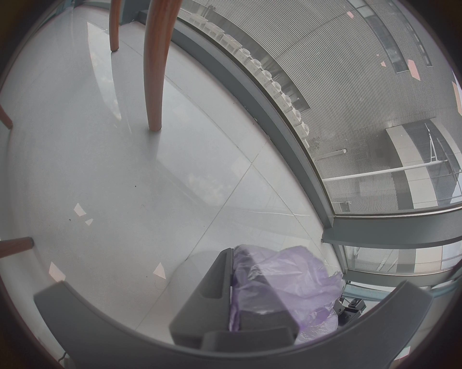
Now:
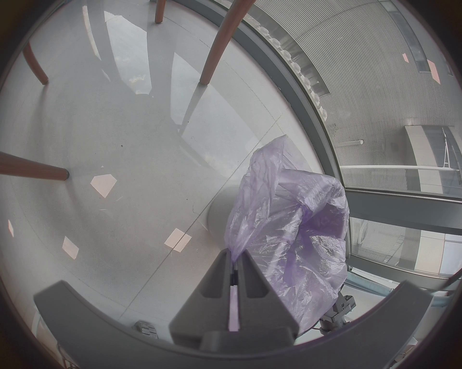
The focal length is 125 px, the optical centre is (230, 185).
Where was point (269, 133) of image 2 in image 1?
[244, 179]
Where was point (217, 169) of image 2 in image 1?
[179, 239]
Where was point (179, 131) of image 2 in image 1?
[127, 199]
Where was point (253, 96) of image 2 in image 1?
[222, 135]
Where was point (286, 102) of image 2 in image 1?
[264, 134]
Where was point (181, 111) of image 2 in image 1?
[127, 173]
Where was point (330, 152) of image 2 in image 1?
[316, 181]
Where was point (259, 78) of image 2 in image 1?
[229, 109]
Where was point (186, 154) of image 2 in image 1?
[139, 227]
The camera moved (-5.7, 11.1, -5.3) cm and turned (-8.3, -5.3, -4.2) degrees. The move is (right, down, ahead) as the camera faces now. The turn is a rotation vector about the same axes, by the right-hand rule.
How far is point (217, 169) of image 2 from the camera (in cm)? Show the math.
In image 1: (179, 239)
Lens distortion: too large to triangulate
Depth by eye ≈ 31.7 cm
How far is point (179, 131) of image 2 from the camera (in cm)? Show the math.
In image 1: (127, 199)
Lens distortion: too large to triangulate
Depth by eye ≈ 26.7 cm
